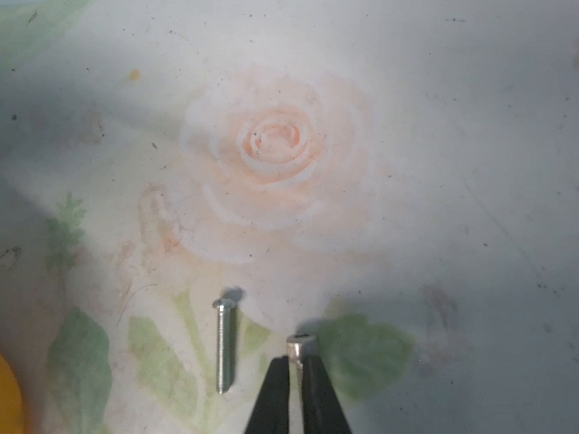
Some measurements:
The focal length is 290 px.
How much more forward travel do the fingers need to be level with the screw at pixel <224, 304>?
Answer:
2.9 centimetres ahead.
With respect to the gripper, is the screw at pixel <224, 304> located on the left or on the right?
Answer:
Pretty sure it's left.
